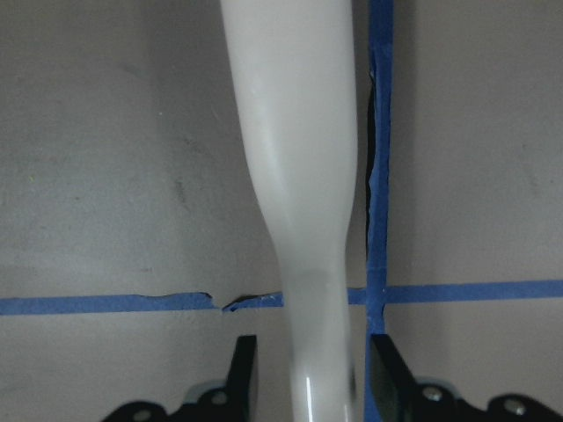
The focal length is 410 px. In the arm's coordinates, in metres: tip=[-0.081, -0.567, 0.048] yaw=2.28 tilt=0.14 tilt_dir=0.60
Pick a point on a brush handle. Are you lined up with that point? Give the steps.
Brush handle: at (290, 46)
Spot straight below the gripper: (313, 359)
Error right in the image ≈ -0.007 m
Error up in the image ≈ 0.114 m
Image right, in the arm's axes = (cos(yaw), sin(yaw)) = (cos(2.28), sin(2.28)) = (-0.651, 0.759)
Image up, in the arm's axes = (-sin(yaw), cos(yaw)) = (-0.759, -0.651)
Move = error right · image right + error up · image up = -0.007 · (-0.651, 0.759) + 0.114 · (-0.759, -0.651) = (-0.082, -0.080) m
Target = tip + move = (-0.081, -0.567) + (-0.082, -0.080) = (-0.163, -0.647) m
Length of the move = √((-0.082)² + (-0.080)²) = 0.115 m
Lined up (within 0.02 m)? 0.115 ≥ 0.02, so no
